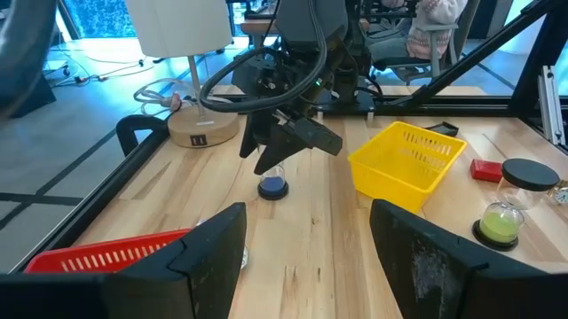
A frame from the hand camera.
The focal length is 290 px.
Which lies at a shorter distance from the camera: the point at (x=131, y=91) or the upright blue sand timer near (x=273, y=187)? the upright blue sand timer near (x=273, y=187)
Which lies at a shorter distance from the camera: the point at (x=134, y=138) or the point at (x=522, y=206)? the point at (x=522, y=206)
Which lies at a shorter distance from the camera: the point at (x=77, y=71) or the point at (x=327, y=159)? the point at (x=327, y=159)
